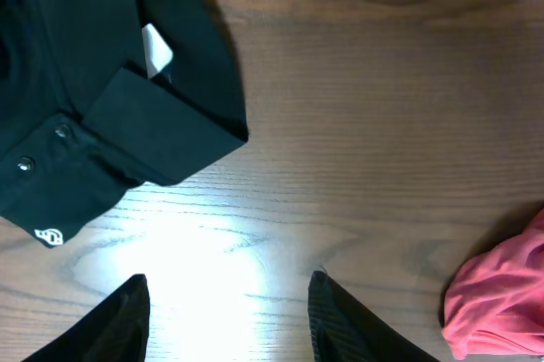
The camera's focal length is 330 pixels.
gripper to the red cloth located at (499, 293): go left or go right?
right
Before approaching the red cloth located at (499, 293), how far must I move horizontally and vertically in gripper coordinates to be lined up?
right: 230 mm / down: 130 mm
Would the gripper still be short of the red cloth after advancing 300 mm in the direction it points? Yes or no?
no
